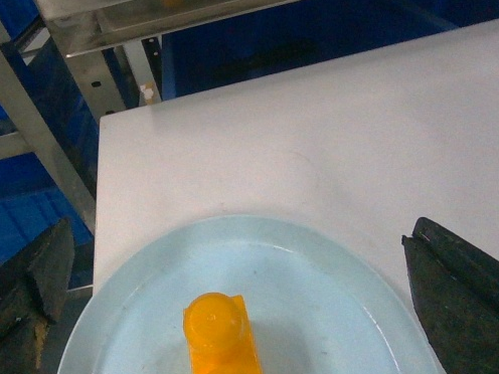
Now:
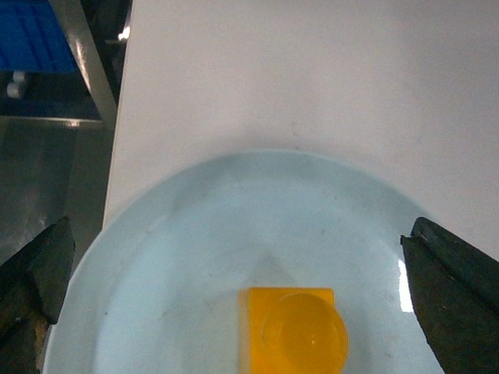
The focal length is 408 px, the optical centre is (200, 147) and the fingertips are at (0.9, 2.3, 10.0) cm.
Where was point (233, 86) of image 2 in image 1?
[175, 191]
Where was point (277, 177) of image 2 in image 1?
[212, 241]
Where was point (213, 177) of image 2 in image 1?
[165, 253]
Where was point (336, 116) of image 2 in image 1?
[252, 189]
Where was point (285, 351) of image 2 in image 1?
[195, 329]
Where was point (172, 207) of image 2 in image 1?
[140, 284]
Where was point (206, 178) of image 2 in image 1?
[160, 255]
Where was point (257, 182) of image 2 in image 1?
[198, 249]
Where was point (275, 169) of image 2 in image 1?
[208, 235]
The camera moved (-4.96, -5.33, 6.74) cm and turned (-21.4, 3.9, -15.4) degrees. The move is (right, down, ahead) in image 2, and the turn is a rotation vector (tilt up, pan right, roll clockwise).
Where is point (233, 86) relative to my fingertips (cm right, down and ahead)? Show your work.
Match in image 1: (175, 191)
Lens distortion: small
Corrected for the turn = (175, 191) rotated by (21.4, -3.9, 15.4) degrees = (156, 25)
Shift in x = 156 - 233 = -77 px
Pixels from centre = 156 - 200 = -44 px
Depth = (focal length × move right - pixels from centre × move ahead) / shift = (408 × (-4.96) - (-44) × 6.74) / (-77) = (-2023.68 - (-296.56)) / (-77) = -1727.12 / (-77) = 22.4 cm
Right of the camera = (x - centre x) × depth / focal length = (233 - 200) × 22.4 / 408 = 1.8 cm
Down from the camera = (y - centre y) × depth / focal length = (86 - 147) × 22.4 / 408 = -3.3 cm
Offset = (right, down, depth) - fingertips = (1.8, -3.3, 22.4) - (0.9, 2.3, 10.0) = (0.9, -5.6, 12.4) cm
Is that point where the fingertips would close? no
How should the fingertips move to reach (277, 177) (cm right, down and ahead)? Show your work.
Match in image 1: (212, 241)
Lens distortion: small
Corrected for the turn = (212, 241) rotated by (21.4, -3.9, 15.4) degrees = (180, 84)
Shift in x = 180 - 277 = -97 px
Pixels from centre = 180 - 200 = -20 px
Depth = (focal length × move right - pixels from centre × move ahead) / shift = (408 × (-4.96) - (-20) × 6.74) / (-97) = (-2023.68 - (-134.8)) / (-97) = -1888.88 / (-97) = 19.5 cm
Right of the camera = (x - centre x) × depth / focal length = (277 - 200) × 19.5 / 408 = 3.7 cm
Down from the camera = (y - centre y) × depth / focal length = (177 - 147) × 19.5 / 408 = 1.4 cm
Offset = (right, down, depth) - fingertips = (3.7, 1.4, 19.5) - (0.9, 2.3, 10.0) = (2.8, -0.9, 9.5) cm
Is that point where the fingertips would close? no
